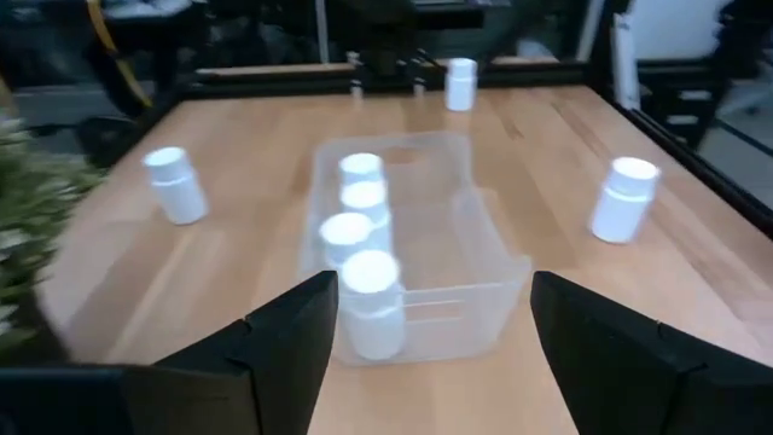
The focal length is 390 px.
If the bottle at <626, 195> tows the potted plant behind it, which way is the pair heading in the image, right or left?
right

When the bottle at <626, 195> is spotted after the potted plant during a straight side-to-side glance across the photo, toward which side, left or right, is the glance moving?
right

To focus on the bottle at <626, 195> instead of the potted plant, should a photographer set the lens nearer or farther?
farther

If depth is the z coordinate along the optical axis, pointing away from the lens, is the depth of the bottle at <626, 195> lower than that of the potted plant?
no

